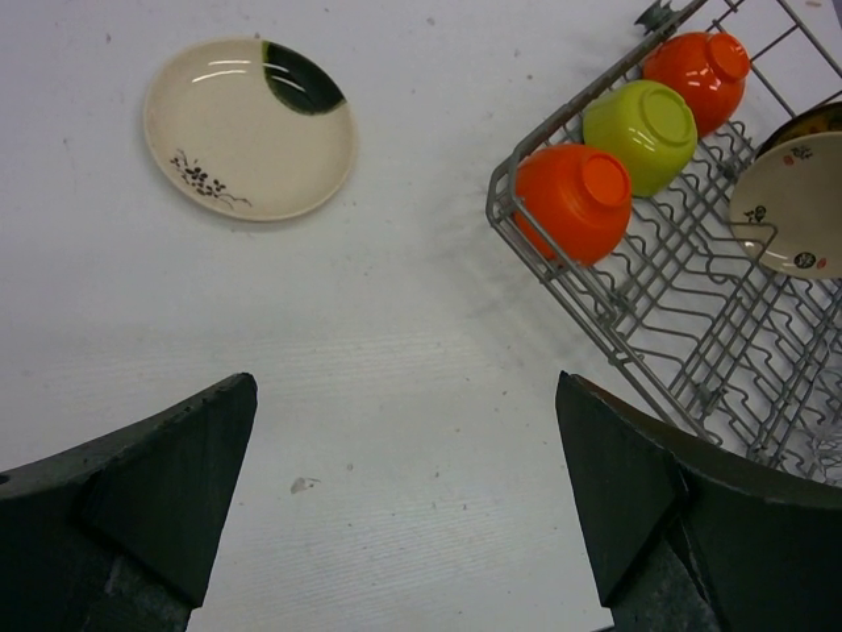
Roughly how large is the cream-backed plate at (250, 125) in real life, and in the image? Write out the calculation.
Physical size ≈ 15.2 cm
Edges: (148, 95), (351, 163)
Apparent size = √((351 − 148)² + (163 − 95)²) = 214 px
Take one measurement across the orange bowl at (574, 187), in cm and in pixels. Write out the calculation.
Physical size ≈ 8.1 cm
Edges: (543, 228), (616, 161)
Apparent size = √((616 − 543)² + (228 − 161)²) = 99 px
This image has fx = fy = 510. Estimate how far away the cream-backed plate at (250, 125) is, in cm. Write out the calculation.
Distance = focal length × physical size ÷ apparent size = 510 × 15.2 ÷ 214 = 36.2 cm
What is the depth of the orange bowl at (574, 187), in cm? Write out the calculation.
Distance = focal length × physical size ÷ apparent size = 510 × 8.1 ÷ 99 = 41.7 cm
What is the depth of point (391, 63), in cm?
45.0
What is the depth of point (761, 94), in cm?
61.8
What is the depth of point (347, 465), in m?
0.359
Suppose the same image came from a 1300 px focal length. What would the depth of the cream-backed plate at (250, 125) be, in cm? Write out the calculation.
Distance = focal length × physical size ÷ apparent size = 1300 × 15.2 ÷ 214 = 92.3 cm
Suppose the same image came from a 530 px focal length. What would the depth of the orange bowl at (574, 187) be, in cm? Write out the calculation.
Distance = focal length × physical size ÷ apparent size = 530 × 8.1 ÷ 99 = 43.4 cm
